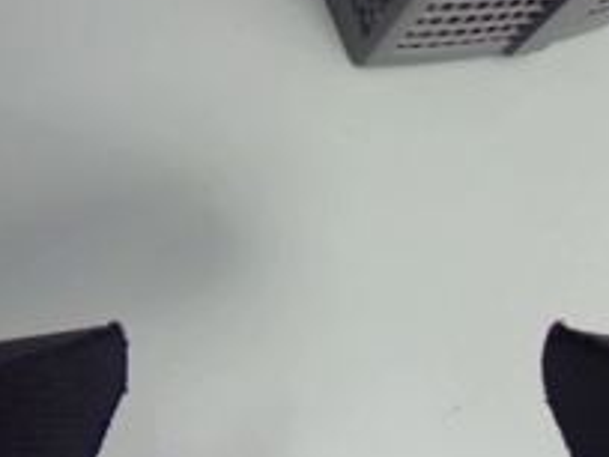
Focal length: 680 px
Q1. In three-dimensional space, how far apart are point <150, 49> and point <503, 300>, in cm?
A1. 14.7 cm

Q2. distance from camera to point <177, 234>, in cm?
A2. 20.3 cm

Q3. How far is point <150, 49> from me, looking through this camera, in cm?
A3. 21.8 cm

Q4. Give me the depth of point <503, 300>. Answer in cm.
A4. 22.6 cm

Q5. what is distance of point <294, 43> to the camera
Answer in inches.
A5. 9.2 in

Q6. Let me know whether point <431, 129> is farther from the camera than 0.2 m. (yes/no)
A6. yes

